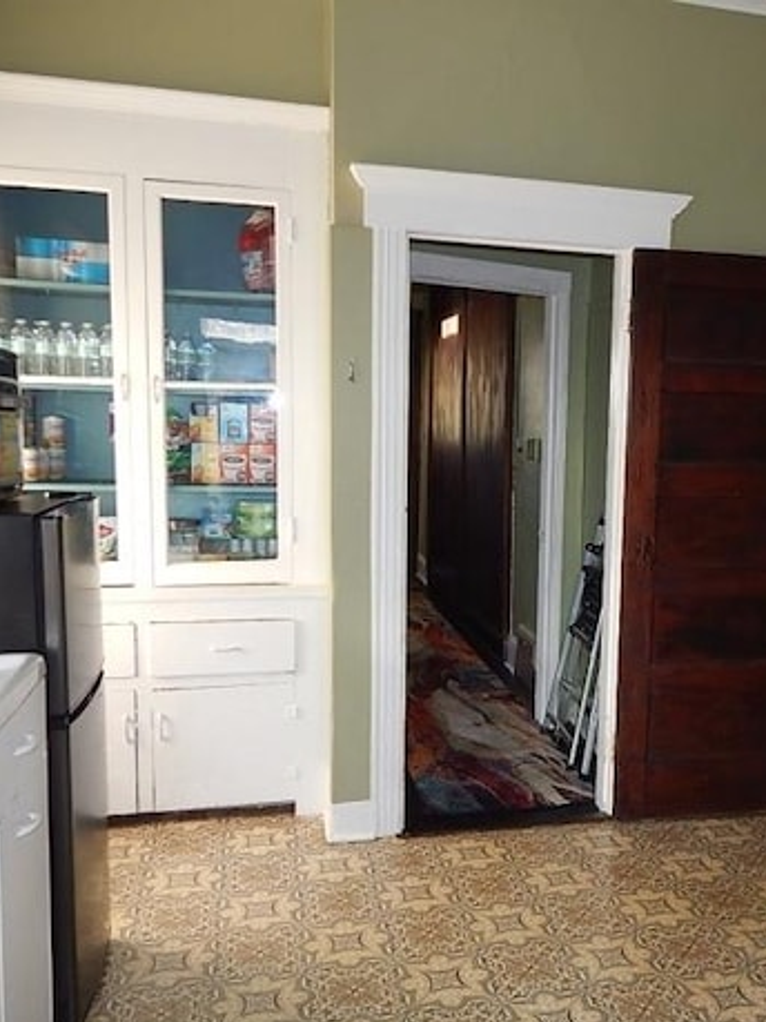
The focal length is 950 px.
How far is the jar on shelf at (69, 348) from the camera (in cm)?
330.5
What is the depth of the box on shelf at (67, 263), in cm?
328.1
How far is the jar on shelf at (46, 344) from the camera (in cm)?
328.3
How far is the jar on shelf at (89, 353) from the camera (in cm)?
332.2
